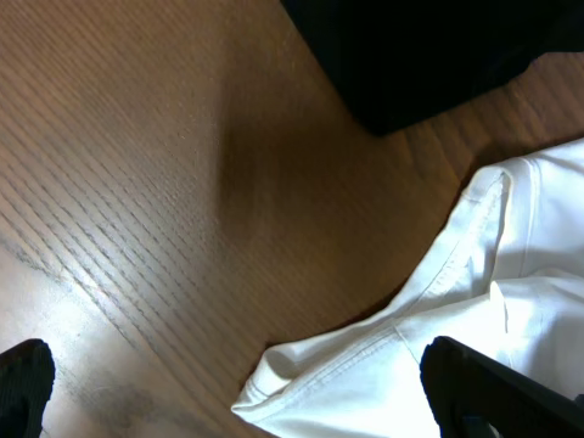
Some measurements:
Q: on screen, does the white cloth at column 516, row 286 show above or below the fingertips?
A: above
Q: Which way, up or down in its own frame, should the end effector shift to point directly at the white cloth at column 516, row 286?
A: down
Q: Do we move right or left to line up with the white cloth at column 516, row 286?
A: right
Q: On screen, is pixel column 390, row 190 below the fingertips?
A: no
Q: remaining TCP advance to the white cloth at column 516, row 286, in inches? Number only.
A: 4.3
